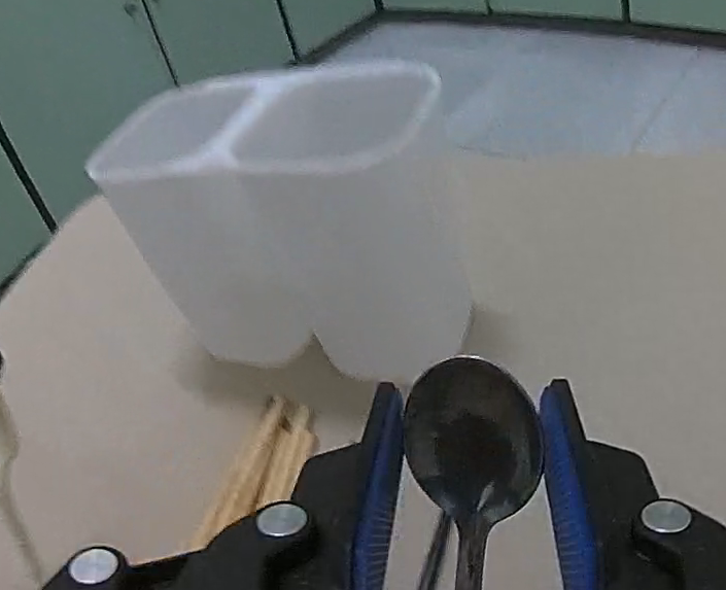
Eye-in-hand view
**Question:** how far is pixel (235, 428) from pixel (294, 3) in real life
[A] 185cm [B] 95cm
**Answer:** A

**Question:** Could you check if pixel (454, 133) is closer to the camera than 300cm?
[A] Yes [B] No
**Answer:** A

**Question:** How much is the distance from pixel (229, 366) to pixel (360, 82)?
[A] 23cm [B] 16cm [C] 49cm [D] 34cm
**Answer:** B

